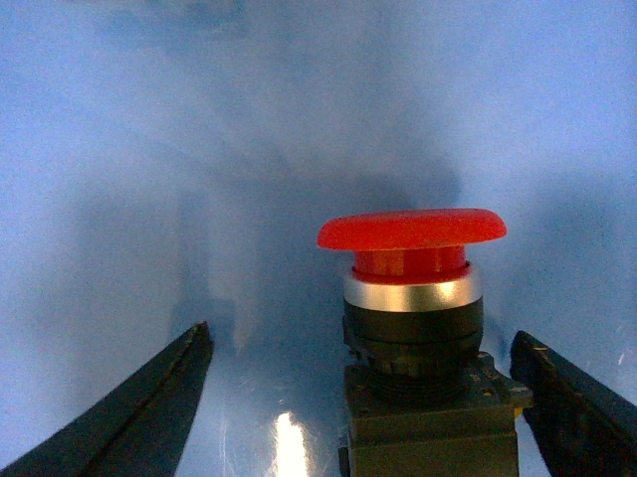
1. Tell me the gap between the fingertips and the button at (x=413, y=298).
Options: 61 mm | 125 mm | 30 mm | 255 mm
30 mm
